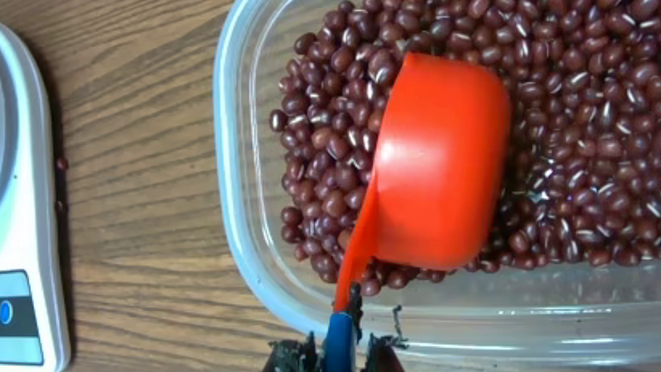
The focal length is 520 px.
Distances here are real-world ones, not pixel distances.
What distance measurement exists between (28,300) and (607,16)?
1.020ft

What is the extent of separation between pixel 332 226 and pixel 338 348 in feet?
0.232

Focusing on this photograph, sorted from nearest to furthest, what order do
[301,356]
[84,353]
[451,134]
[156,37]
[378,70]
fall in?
[301,356]
[451,134]
[378,70]
[156,37]
[84,353]

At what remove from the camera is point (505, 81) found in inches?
5.80

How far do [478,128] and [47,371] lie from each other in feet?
0.931

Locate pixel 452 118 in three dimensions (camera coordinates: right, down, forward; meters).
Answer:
(0.030, -0.017, 0.127)

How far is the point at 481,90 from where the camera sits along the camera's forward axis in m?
0.131

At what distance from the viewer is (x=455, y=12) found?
0.153 meters

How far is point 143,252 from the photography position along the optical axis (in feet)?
0.923

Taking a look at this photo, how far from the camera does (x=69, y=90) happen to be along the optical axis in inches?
12.37

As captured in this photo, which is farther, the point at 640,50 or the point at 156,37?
the point at 156,37

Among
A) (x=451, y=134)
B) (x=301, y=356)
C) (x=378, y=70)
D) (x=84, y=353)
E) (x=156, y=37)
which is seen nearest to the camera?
(x=301, y=356)

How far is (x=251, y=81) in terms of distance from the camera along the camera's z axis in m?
0.163

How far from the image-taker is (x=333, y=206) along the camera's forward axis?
151 millimetres

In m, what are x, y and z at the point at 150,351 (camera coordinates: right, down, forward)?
(-0.094, 0.087, 0.277)

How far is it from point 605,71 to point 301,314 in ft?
0.348

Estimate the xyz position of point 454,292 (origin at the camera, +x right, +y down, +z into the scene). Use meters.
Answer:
(0.047, 0.040, 0.195)

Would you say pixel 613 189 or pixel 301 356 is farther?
pixel 613 189

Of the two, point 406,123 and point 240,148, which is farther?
point 240,148

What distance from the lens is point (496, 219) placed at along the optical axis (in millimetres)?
151

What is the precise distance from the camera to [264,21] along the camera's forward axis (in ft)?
0.519

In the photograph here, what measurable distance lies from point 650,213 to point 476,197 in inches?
1.88

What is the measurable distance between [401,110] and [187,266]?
0.173m
